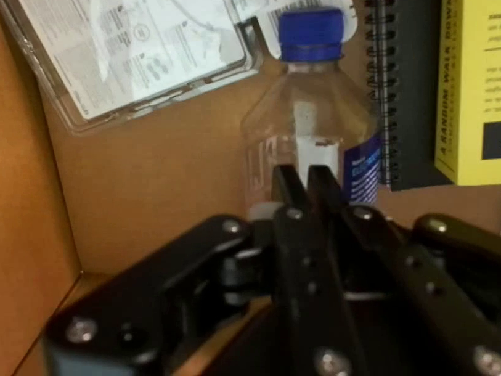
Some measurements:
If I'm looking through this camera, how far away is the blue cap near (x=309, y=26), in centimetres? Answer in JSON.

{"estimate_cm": 20}

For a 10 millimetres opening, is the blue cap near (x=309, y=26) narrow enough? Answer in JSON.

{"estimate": false}

